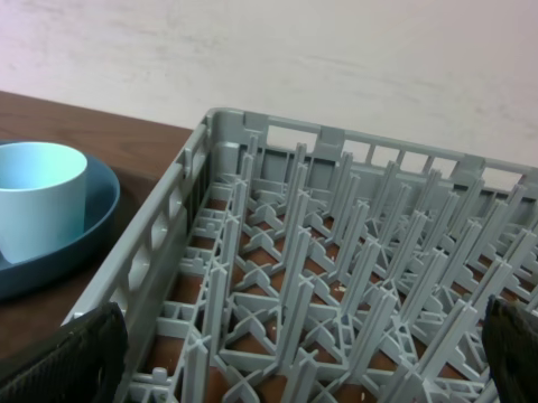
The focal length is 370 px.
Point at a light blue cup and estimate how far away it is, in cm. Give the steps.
Location: (24, 177)
Endpoints: (12, 143), (62, 246)
Size in the image = sqrt((62 - 12)^2 + (246 - 143)^2) = 114 px
Physical size ≈ 9.0 cm
Depth = focal length * physical size / size in the image = 370 * 9.0 / 114 = 29.2 cm
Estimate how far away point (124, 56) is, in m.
0.55
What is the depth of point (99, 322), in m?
0.09
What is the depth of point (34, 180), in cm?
29.4
